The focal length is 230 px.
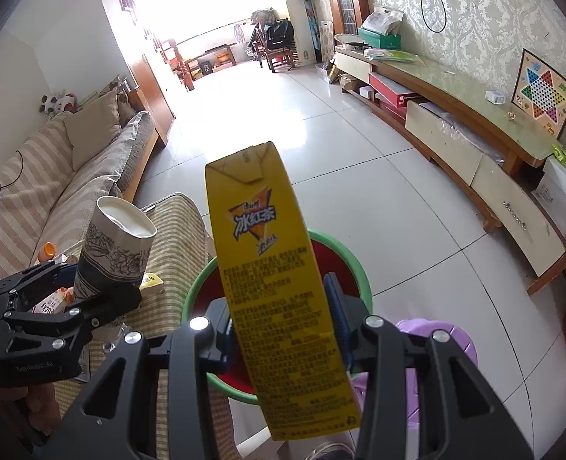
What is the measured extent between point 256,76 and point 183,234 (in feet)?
9.356

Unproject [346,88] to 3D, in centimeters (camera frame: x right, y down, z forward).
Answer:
(46.8, -104.2, 141.5)

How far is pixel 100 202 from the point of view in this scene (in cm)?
11.4

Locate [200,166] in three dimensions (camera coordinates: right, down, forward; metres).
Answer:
(-0.521, -0.394, 1.340)

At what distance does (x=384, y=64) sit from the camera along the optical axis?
2.865 ft

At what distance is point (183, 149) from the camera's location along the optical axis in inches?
61.75

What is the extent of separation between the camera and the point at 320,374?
0.239ft

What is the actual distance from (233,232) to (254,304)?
0.030m

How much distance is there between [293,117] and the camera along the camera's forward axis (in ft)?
4.841

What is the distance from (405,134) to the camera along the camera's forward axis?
1036 mm

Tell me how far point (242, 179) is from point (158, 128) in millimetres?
2007

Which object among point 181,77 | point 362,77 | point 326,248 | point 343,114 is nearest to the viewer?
point 326,248

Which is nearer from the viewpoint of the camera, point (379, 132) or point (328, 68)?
point (379, 132)

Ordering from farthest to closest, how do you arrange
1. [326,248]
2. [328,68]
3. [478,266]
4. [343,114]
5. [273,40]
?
1. [273,40]
2. [328,68]
3. [343,114]
4. [478,266]
5. [326,248]

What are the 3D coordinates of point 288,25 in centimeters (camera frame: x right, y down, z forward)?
(5.0, -240.7, 190.1)

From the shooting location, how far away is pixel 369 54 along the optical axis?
0.923 metres

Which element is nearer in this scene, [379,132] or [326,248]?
[326,248]

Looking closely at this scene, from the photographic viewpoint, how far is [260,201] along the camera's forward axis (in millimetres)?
93

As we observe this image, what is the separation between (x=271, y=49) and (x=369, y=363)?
10.112 ft

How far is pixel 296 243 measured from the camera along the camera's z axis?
86mm

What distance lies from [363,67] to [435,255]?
1.165 metres

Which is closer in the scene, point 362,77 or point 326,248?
point 326,248

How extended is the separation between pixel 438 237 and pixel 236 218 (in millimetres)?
863
